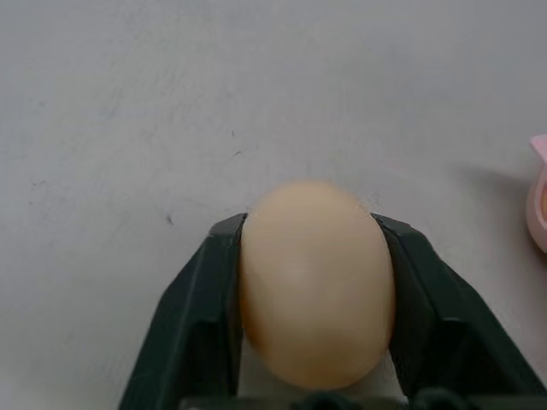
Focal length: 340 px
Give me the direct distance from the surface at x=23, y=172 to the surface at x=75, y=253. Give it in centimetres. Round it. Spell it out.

four centimetres

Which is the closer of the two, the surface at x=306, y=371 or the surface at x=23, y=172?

the surface at x=306, y=371

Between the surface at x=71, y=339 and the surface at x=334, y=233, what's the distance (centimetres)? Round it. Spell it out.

seven centimetres

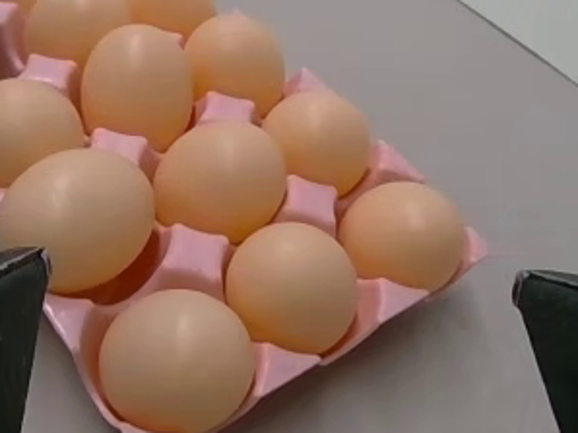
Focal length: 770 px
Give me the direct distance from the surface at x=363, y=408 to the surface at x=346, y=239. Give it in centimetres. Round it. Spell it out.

five centimetres

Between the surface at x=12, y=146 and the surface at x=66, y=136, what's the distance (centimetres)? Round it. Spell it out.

two centimetres

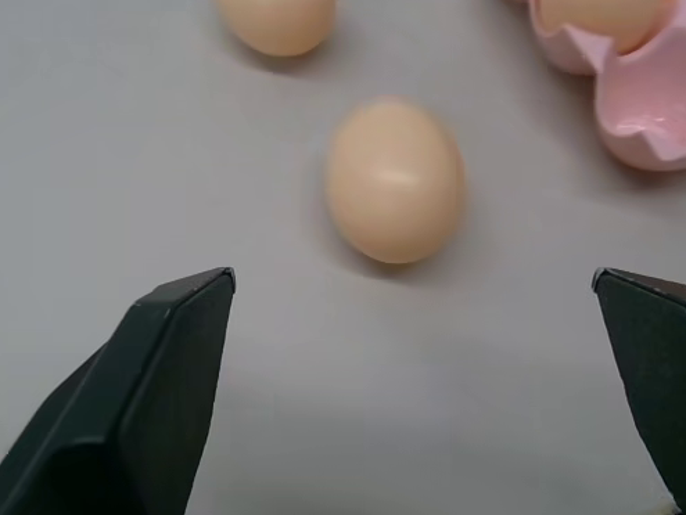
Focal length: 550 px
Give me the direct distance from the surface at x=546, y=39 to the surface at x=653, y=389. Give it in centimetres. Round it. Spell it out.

fourteen centimetres

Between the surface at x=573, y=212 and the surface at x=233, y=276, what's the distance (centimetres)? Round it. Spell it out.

eleven centimetres

